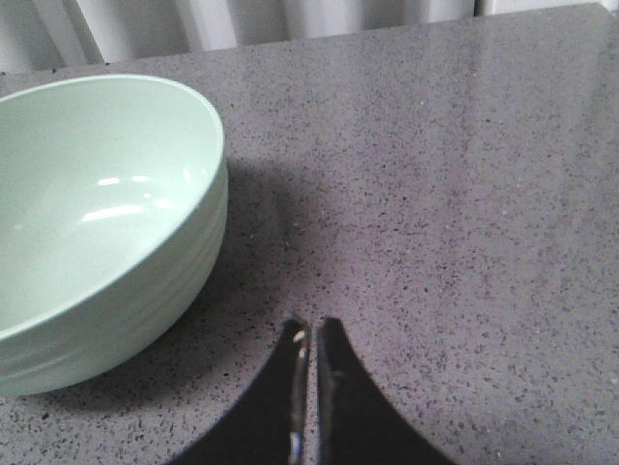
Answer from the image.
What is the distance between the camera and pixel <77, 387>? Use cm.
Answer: 24.9
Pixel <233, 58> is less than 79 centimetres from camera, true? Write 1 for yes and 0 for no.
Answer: 1
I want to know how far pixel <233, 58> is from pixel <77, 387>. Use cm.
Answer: 37.7
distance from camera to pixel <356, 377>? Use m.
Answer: 0.084
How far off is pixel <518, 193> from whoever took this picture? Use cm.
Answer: 31.1
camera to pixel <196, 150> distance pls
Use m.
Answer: 0.281
